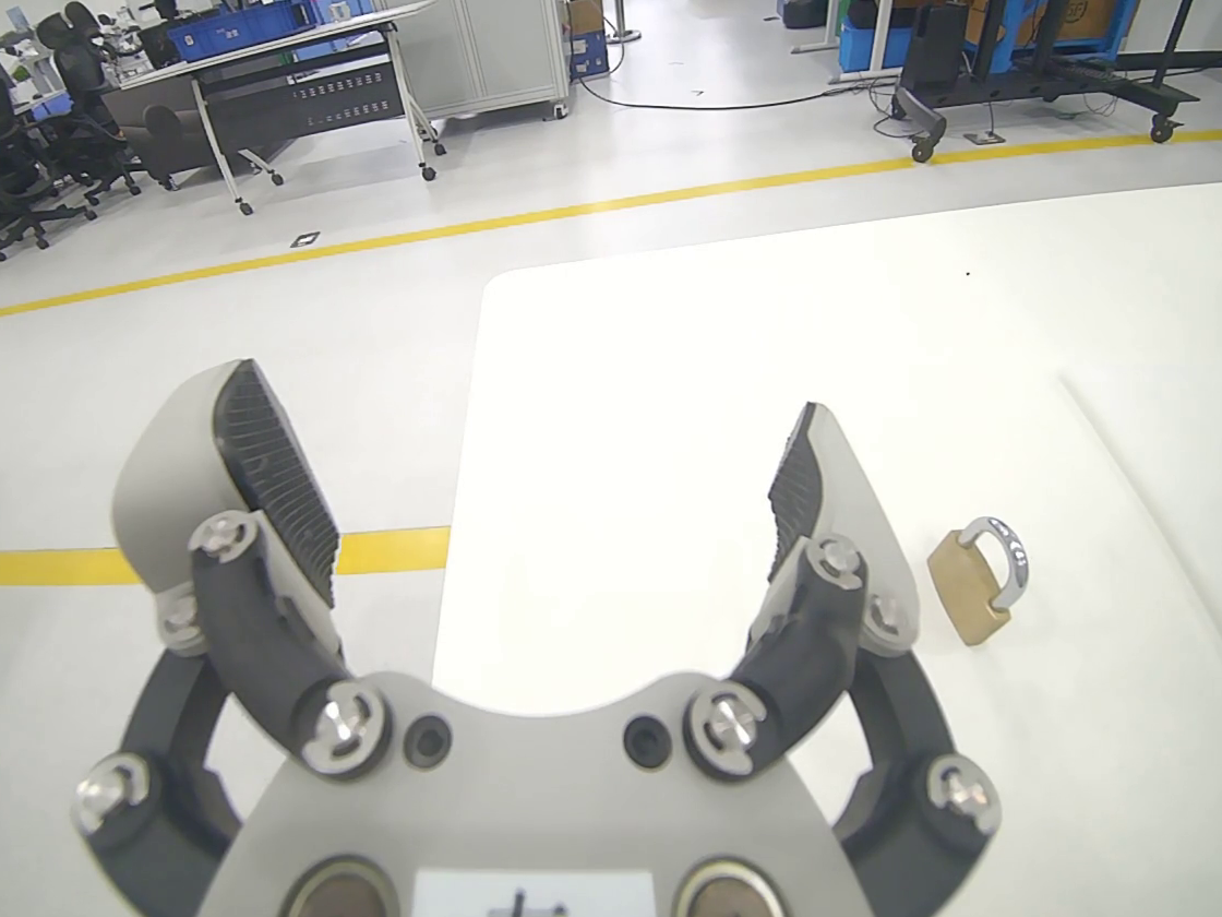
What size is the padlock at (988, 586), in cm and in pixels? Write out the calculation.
Real size ≈ 4.3 cm
Opposite edges: (959, 531), (1007, 622)
Apparent size = √((1007 - 959)² + (622 - 531)²) = 103 px
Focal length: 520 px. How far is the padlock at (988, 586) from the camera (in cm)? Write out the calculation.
Distance = focal length · real size / apparent size = 520 · 4.3 / 103 = 21.7 cm
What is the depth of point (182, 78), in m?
2.796
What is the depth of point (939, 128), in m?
1.864
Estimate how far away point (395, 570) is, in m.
1.151
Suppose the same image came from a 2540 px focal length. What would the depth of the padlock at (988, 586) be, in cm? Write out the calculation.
Distance = focal length · real size / apparent size = 2540 · 4.3 / 103 = 106.0 cm
